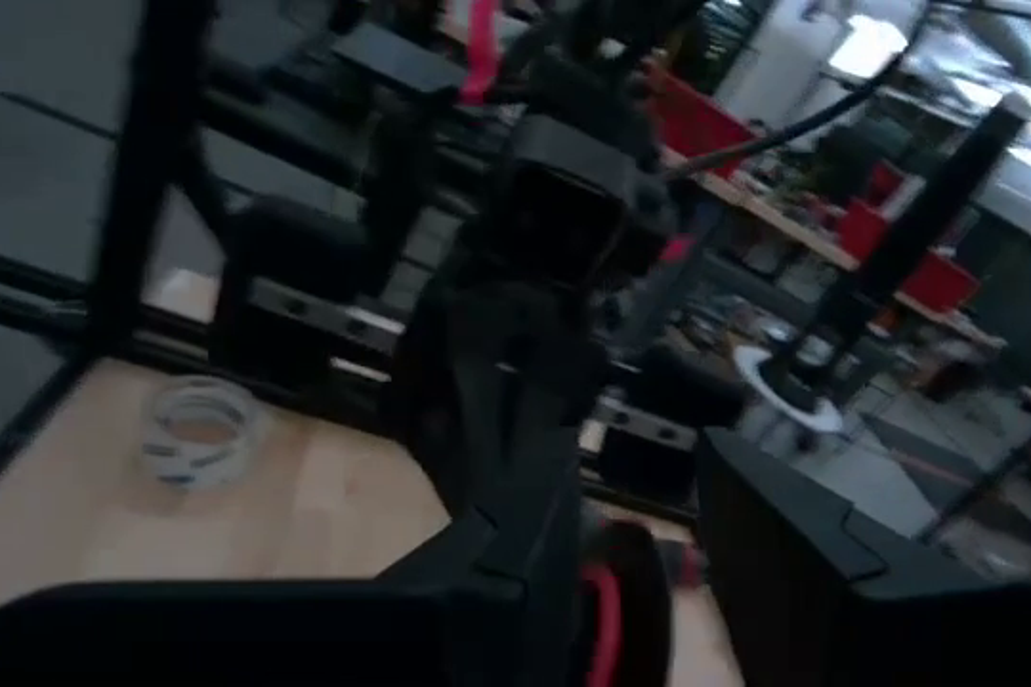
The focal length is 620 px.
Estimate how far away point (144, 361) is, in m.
0.604
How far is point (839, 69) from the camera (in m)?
5.042
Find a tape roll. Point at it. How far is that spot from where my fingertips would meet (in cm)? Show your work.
Where the fingertips would meet: pixel (640, 452), depth: about 10.9 cm
Tape roll: pixel (203, 413), depth: about 57.6 cm
Forward = object depth - fingertip depth = 57.6 - 10.9 = 46.7 cm
Right of the fingertips: about -36.3 cm
Down from the fingertips: about 4.4 cm
Total distance = sqrt(forward^2 + right^2 + down^2) = sqrt(46.7^2 + (-36.3)^2 + 4.4^2) = 59.3 cm
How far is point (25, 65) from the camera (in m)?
2.318
